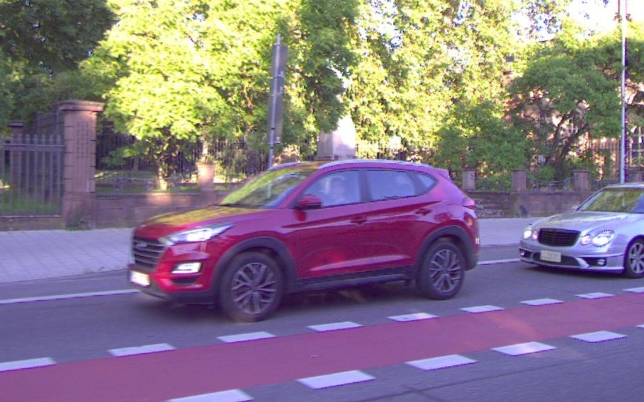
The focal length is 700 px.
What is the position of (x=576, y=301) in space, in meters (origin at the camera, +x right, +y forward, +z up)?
(2.94, 8.44, -1.11)

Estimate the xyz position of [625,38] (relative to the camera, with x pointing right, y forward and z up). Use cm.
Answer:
(1060, 2501, 549)

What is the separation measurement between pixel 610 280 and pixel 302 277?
4.98 m

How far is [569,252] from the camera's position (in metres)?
10.8

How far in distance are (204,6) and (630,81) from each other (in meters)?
17.6

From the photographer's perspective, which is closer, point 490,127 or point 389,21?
point 490,127

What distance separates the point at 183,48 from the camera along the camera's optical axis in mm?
15007

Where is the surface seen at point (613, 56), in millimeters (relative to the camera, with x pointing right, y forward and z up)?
(10666, 26217, 5107)

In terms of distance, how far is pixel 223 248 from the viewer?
7.03 metres

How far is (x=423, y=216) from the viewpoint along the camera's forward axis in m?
8.50

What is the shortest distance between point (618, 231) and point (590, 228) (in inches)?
14.6

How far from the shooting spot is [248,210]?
7.24 metres

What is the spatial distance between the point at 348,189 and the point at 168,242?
2352mm

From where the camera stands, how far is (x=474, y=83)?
43.0m

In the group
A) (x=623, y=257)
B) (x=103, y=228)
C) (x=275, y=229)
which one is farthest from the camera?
(x=103, y=228)

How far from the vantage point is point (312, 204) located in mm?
7409

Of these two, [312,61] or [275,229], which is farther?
[312,61]

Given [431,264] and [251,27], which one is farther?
[251,27]

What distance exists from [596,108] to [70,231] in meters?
17.8

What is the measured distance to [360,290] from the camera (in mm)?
8904

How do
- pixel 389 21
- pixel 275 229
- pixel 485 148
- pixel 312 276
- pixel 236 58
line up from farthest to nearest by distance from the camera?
pixel 389 21, pixel 485 148, pixel 236 58, pixel 312 276, pixel 275 229

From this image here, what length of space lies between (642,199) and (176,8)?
10.9 m

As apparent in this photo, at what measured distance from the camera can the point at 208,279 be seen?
22.7 feet
